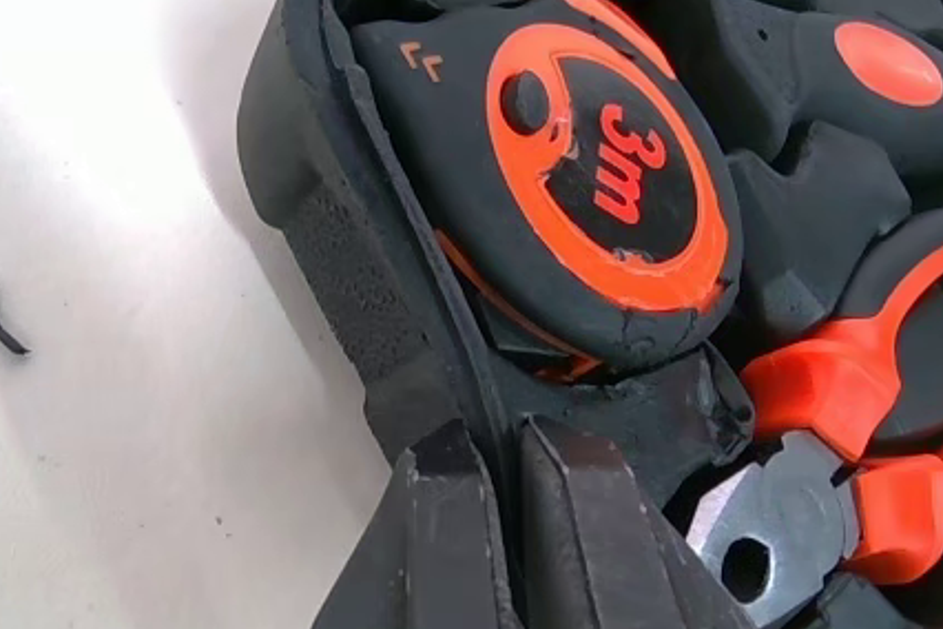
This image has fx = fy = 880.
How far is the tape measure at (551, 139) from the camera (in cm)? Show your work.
Physical span ≈ 5.3 cm
Endpoints: (485, 6), (661, 359)
Span in pixels = √((661 - 485)² + (359 - 6)²) = 394 px
Distance = focal length · physical span / span in pixels = 880 · 5.3 / 394 = 11.8 cm
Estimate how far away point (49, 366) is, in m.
0.110
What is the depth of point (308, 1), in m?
0.103
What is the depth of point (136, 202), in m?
0.123
